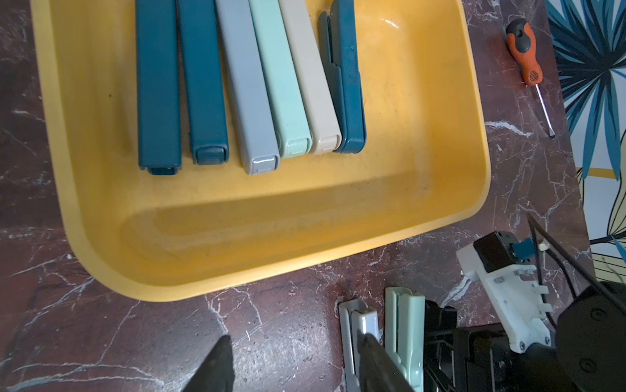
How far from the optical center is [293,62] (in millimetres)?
232

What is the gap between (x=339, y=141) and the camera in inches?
9.72

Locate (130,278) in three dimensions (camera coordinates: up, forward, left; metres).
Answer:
(-0.041, 0.133, 0.098)

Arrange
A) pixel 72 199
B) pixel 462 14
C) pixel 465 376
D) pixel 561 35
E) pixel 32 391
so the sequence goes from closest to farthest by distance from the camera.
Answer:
pixel 72 199 < pixel 32 391 < pixel 465 376 < pixel 462 14 < pixel 561 35

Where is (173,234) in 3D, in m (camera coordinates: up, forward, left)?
(-0.029, 0.202, 0.112)

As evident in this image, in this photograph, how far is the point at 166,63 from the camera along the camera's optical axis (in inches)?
7.15

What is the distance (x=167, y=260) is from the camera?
7.36 inches

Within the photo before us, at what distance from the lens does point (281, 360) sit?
239mm

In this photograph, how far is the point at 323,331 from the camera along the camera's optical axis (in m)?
0.26

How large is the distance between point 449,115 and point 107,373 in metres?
0.39

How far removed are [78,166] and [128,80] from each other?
0.10 meters

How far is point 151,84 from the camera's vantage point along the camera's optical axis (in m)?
0.18

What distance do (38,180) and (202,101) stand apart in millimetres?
125

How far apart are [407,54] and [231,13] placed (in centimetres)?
22.5

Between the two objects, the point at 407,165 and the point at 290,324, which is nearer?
the point at 290,324

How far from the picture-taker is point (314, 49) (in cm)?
23.8

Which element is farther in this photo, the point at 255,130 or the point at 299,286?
the point at 299,286

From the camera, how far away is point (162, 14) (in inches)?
7.24

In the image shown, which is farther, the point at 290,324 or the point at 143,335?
the point at 290,324

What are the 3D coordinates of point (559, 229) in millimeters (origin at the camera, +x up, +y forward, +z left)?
(-54, 482, -422)

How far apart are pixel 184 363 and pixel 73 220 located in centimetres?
14.0

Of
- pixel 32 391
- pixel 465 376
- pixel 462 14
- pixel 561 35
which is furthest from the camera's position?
pixel 561 35

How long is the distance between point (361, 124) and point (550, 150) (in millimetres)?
441
